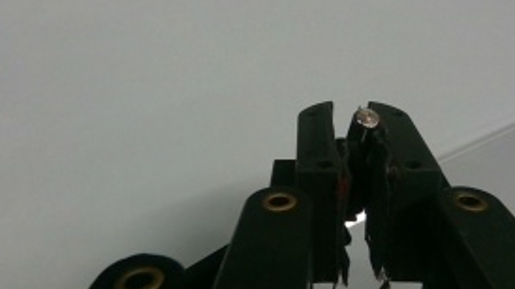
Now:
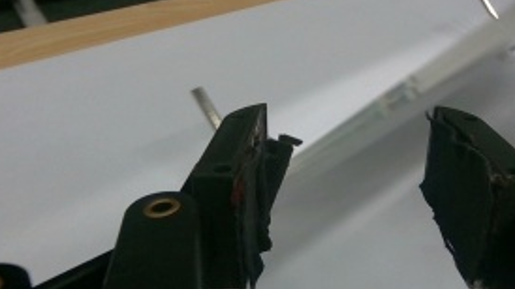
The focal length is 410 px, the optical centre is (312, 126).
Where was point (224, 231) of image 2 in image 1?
on the gripper
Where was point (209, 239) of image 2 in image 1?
on the gripper
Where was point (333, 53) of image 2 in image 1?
[433, 21]
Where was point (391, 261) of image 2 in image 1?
out of view
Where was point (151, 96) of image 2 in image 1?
[175, 41]
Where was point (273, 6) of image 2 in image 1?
out of view
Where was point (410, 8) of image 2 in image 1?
out of view
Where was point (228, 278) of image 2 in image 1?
on the gripper
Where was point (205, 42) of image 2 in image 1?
out of view
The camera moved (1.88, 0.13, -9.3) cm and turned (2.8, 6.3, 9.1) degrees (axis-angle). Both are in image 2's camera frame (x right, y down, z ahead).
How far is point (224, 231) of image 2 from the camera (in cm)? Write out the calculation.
Same point in image 1: it moves with the camera, so can't triangulate
Depth ≈ 7.6 cm
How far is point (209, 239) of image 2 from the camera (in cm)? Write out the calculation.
Same point in image 1: it moves with the camera, so can't triangulate
Depth ≈ 7.7 cm
